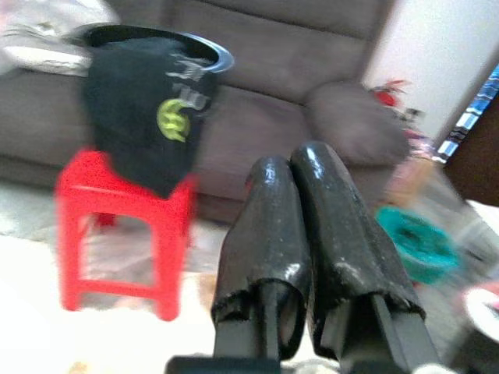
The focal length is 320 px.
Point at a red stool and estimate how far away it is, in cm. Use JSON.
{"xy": [89, 188], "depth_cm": 68.4}
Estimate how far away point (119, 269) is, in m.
1.034
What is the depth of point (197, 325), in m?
0.942
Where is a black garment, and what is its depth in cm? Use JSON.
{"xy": [148, 93], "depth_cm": 52.2}
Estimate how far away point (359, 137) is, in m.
0.956
